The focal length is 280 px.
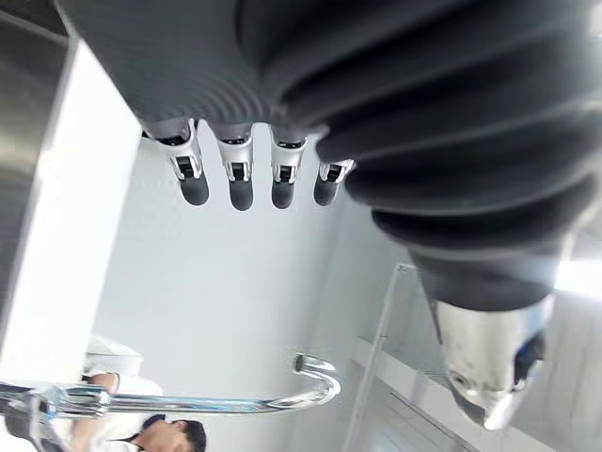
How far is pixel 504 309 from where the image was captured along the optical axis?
6.0 cm

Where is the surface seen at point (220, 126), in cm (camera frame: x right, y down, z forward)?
(-2.8, -3.4, 8.9)

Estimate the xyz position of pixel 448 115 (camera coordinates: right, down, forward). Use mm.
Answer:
(22, -19, 45)

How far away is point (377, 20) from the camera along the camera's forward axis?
4.1 centimetres

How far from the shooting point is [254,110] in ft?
0.217

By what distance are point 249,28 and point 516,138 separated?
0.149ft

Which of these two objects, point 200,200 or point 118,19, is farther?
point 200,200

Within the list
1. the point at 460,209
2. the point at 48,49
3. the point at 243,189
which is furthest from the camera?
the point at 48,49

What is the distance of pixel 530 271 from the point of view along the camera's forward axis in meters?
0.057

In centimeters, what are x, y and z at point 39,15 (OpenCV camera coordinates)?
(-29.7, -24.3, 30.5)

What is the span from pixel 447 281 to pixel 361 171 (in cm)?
3.2

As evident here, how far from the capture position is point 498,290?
0.203ft

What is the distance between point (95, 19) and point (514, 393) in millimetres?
122

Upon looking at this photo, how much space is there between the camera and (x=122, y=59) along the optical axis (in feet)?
0.194

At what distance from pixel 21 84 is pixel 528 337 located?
477mm

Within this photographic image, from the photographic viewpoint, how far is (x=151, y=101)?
0.069 m

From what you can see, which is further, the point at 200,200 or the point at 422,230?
the point at 200,200

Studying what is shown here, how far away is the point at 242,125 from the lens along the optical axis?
8.7 centimetres

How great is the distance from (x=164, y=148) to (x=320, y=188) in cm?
7.7

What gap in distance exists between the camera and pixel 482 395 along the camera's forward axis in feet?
0.231

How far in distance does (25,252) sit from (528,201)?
1.827 ft

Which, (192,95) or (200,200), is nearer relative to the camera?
(192,95)

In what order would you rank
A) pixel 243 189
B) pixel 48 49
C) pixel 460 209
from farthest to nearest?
pixel 48 49 > pixel 243 189 > pixel 460 209
